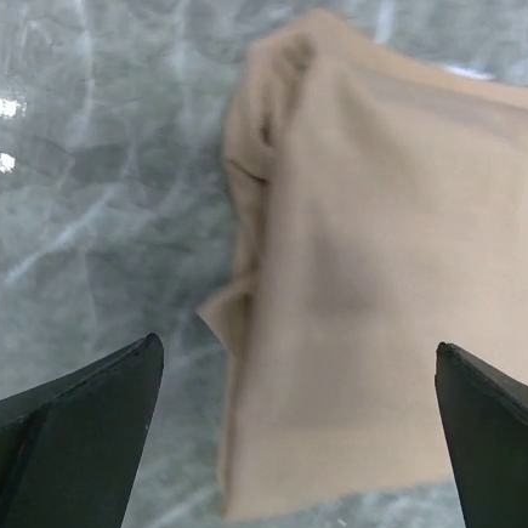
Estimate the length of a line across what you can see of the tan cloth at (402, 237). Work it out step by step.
Real size ≈ 22.3 cm
Opposite edges: (333, 497), (447, 73)
Apparent size = √((447 − 333)² + (497 − 73)²) = 439 px
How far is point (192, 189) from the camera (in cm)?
19.4
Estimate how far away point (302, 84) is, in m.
0.19
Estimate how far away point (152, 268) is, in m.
0.20
